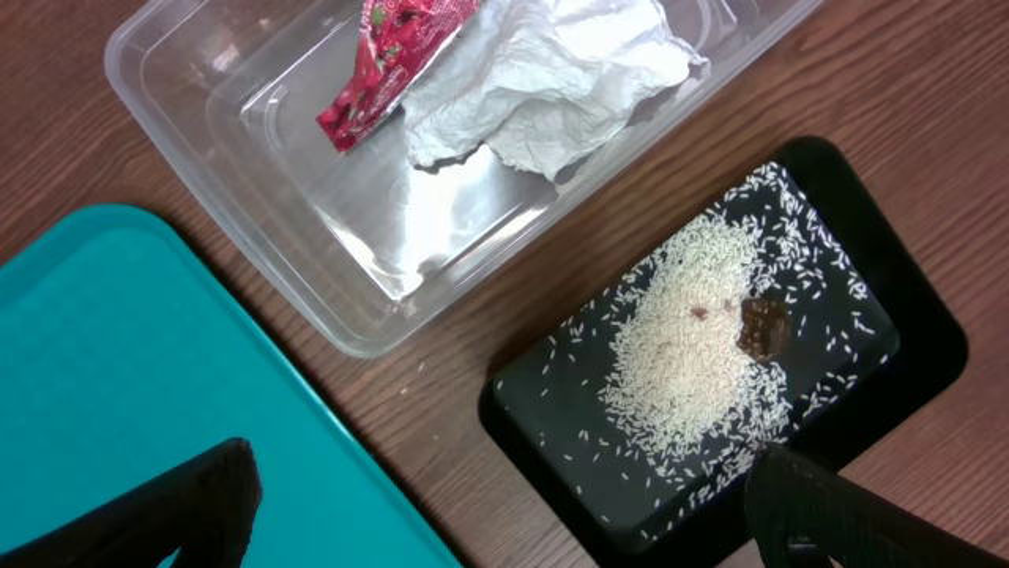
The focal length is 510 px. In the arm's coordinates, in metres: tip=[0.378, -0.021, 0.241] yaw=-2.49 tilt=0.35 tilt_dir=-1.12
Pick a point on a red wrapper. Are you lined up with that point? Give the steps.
Red wrapper: pixel (407, 26)
Where the gripper would land: (475, 302)
Gap right in the image ≈ -0.039 m
Gap up in the image ≈ 0.161 m
Image right, in the arm's axes = (cos(yaw), sin(yaw)) = (cos(-2.49), sin(-2.49)) = (-0.795, -0.606)
Image up, in the arm's axes = (-sin(yaw), cos(yaw)) = (0.606, -0.795)
Move = gap right * image right + gap up * image up = -0.039 * (-0.795, -0.606) + 0.161 * (0.606, -0.795) = (0.129, -0.104) m
New position = tip + move = (0.378, -0.021) + (0.129, -0.104) = (0.507, -0.125) m
Distance to move = sqrt(0.129^2 + (-0.104)^2) = 0.166 m
Lined up (within 0.02 m)? 0.166 >= 0.02, so no
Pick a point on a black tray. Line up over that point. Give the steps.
Black tray: pixel (902, 384)
Where the gripper would land: (475, 302)
Gap right in the image ≈ 0.289 m
Gap up in the image ≈ -0.055 m
Image right, in the arm's axes = (cos(yaw), sin(yaw)) = (cos(-2.49), sin(-2.49)) = (-0.795, -0.606)
Image up, in the arm's axes = (-sin(yaw), cos(yaw)) = (0.606, -0.795)
Move = gap right * image right + gap up * image up = 0.289 * (-0.795, -0.606) + (-0.055) * (0.606, -0.795) = (-0.263, -0.131) m
New position = tip + move = (0.378, -0.021) + (-0.263, -0.131) = (0.115, -0.152) m
Distance to move = sqrt((-0.263)^2 + (-0.131)^2) = 0.294 m
Already lined up (within 0.02 m)? 0.294 >= 0.02, so no
